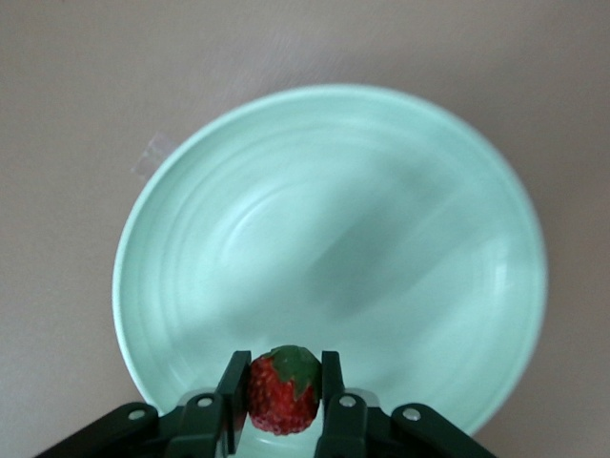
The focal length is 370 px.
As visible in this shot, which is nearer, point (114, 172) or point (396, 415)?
point (396, 415)

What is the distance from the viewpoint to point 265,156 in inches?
6.65

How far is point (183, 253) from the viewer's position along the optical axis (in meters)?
0.177

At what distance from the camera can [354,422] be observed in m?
0.106

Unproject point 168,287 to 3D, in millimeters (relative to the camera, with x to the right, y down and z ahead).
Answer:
(-68, 26, 179)

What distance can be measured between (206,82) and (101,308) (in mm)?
127

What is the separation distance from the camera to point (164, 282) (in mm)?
177

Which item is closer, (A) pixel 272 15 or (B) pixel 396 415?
(B) pixel 396 415

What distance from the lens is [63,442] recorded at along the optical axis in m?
0.097

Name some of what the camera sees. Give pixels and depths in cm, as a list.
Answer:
- red strawberry [282, 396]: 12.9 cm
- plate [334, 229]: 18.2 cm

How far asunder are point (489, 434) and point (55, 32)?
0.310m

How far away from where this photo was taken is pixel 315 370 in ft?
0.461

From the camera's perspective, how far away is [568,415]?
21.9 cm

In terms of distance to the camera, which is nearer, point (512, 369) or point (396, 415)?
point (396, 415)

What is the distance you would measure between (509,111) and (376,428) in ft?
0.516

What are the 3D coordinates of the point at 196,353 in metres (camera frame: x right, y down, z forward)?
(-0.057, 0.061, 0.187)

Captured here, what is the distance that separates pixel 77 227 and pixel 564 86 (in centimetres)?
24.9

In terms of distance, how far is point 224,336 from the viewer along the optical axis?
19.0 centimetres
